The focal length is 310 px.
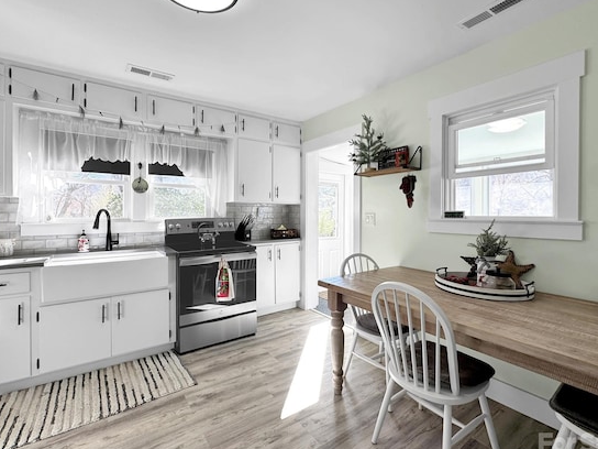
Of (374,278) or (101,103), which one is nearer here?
(374,278)

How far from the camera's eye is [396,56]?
8.21 feet

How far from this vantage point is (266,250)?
3802 millimetres

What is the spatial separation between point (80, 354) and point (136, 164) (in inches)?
73.3

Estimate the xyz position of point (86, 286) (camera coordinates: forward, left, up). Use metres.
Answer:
(2.46, 1.69, -0.50)

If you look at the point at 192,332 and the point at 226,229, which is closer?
the point at 192,332

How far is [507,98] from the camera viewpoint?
2.20 meters

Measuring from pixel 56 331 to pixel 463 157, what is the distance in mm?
3465

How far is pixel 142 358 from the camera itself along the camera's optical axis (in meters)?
2.76

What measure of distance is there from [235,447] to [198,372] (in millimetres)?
937

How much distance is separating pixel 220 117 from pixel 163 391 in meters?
2.80

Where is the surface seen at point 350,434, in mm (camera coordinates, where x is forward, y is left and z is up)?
(1810, -306, -1250)

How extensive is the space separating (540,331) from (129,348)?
9.50ft

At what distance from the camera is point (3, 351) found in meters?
2.18

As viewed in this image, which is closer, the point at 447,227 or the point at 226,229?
the point at 447,227

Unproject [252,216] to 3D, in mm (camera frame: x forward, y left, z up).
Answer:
(4140, 620, 103)

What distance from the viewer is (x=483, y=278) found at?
6.19 feet

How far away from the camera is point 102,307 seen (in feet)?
8.33

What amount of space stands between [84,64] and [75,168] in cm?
94

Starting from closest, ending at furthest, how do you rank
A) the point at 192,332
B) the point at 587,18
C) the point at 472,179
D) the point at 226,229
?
1. the point at 587,18
2. the point at 472,179
3. the point at 192,332
4. the point at 226,229

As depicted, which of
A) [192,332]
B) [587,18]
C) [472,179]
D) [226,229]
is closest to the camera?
[587,18]

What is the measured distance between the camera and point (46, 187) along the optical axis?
2.89 meters

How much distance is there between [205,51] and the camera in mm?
2431
